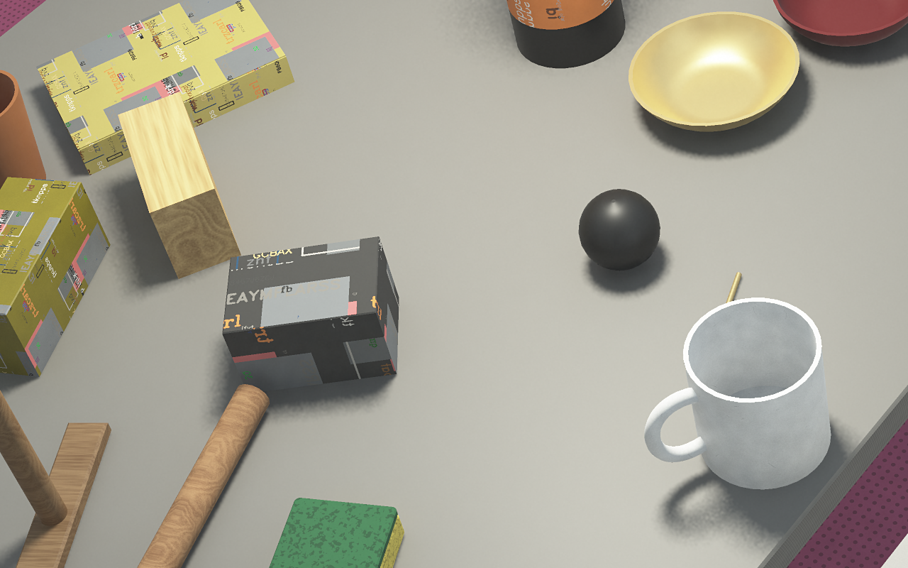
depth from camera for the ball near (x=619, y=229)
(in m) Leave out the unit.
1.36
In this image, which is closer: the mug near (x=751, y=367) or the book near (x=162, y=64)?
mug
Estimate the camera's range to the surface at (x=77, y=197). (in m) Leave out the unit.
1.48
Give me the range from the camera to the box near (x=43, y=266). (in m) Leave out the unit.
1.44
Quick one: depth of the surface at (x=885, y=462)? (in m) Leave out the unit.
2.09
